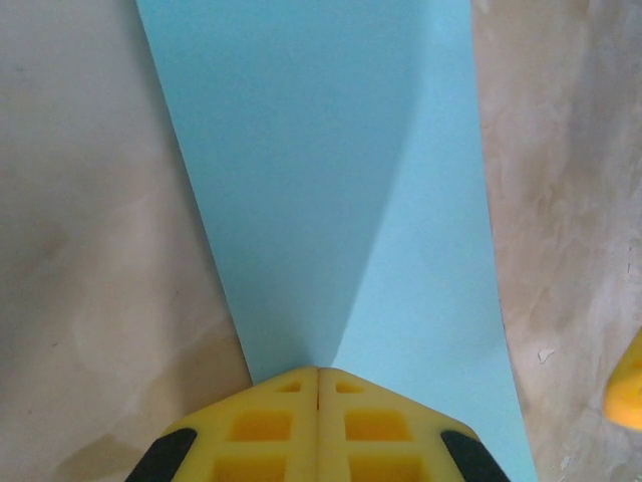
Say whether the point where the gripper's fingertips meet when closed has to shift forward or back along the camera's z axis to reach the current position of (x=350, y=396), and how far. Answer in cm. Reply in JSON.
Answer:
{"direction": "back", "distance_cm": 1.8}

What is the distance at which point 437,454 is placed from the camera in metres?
0.058

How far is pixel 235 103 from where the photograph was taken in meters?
0.078

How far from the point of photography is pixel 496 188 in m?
0.139

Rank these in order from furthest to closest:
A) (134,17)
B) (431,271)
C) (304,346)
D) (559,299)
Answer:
(559,299), (431,271), (304,346), (134,17)

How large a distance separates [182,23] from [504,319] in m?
0.142

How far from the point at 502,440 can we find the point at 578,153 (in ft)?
0.429

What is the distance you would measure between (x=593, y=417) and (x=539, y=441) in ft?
0.223

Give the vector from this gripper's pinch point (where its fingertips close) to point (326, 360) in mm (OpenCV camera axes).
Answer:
(2, -5, 4)

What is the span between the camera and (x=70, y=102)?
62 mm

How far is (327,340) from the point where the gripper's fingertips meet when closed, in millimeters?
11

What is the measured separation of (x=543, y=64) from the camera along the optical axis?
0.153 metres

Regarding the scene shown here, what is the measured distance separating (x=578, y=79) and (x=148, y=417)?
0.207 meters

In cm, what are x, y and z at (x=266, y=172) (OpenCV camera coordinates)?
(-1.0, -1.5, 8.4)

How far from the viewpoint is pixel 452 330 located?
0.426 feet

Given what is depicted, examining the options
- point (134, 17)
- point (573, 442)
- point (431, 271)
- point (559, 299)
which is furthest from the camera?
point (573, 442)

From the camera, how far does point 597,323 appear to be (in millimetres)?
213

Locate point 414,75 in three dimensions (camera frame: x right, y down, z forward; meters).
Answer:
(0.028, -0.047, 0.109)

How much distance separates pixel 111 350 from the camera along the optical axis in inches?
2.68

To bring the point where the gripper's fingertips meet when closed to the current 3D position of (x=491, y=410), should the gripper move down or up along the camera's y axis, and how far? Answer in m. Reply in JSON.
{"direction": "down", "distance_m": 0.029}

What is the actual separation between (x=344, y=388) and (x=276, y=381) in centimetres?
1.4

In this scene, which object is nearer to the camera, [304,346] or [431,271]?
[304,346]

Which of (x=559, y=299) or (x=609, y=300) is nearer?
(x=559, y=299)

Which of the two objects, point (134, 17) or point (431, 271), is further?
point (431, 271)

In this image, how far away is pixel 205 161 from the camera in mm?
76

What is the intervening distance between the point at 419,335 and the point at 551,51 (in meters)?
0.128

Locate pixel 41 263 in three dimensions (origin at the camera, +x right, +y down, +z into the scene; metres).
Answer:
(-0.043, 0.003, 0.061)
